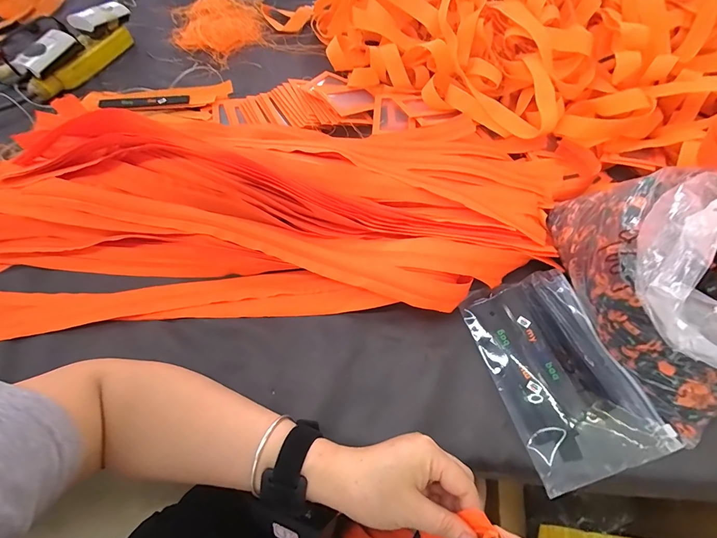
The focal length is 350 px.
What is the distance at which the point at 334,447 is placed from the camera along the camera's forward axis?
275 millimetres

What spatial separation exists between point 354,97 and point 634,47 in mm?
384

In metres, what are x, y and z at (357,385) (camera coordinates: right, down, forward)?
(-0.001, 0.115, 0.344)

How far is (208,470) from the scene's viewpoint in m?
0.274

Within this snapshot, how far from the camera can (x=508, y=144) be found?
50.7cm

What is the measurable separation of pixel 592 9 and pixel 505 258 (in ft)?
1.378

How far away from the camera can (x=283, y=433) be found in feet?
0.905

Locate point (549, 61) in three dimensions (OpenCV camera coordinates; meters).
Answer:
(0.272, -0.296, 0.496)

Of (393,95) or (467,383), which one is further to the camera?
(393,95)

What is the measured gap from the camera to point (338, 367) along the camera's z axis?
1.179 ft

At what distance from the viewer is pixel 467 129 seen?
19.58 inches

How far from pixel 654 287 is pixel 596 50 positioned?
46.3 centimetres

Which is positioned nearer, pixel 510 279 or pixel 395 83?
pixel 510 279

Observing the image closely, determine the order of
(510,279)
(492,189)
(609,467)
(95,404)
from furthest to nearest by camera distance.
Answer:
(492,189) → (510,279) → (609,467) → (95,404)

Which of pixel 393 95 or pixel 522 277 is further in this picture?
pixel 393 95

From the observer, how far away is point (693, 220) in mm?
248

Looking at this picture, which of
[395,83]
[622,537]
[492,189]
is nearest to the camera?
[492,189]

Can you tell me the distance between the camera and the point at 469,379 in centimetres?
34.7

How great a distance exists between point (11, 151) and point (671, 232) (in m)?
0.814

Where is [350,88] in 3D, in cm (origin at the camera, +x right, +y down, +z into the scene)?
(-1.2, -29.6, 56.9)

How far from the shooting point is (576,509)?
34.39 inches

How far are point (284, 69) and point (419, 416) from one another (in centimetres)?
62.4

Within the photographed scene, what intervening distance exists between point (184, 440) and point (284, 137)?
390 millimetres
